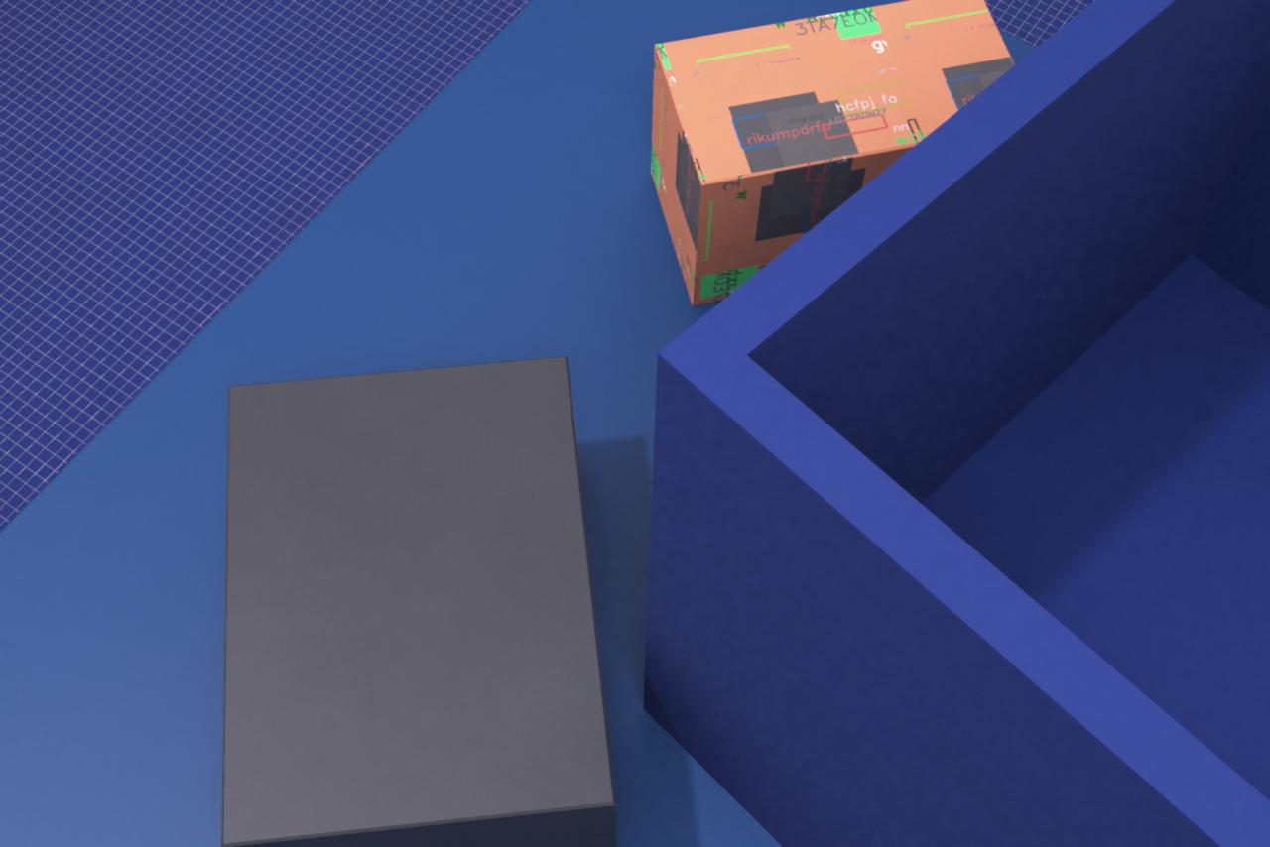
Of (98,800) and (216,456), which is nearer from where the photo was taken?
(98,800)

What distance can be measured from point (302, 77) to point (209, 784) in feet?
3.876

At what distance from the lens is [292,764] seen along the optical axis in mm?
467

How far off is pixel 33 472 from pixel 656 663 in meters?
1.017

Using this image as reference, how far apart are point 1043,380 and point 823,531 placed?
0.895ft

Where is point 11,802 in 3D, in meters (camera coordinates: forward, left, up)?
(0.531, 0.202, -0.123)

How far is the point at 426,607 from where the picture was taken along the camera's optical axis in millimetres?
492

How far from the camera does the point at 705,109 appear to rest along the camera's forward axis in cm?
58.4

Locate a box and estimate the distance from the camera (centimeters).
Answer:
(801,122), 58.1 centimeters

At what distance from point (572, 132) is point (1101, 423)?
24.3 cm

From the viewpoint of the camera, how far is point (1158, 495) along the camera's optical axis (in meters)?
0.589

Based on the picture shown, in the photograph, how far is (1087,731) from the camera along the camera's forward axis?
31.7 centimetres

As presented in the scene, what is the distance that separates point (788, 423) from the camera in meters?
0.351

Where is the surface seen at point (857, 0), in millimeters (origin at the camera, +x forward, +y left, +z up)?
(715, -97, 185)

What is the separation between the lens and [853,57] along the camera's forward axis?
597 millimetres

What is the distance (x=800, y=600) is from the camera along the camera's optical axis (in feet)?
1.266

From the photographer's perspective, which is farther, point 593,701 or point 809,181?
point 809,181

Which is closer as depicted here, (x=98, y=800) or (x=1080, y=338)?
(x=98, y=800)
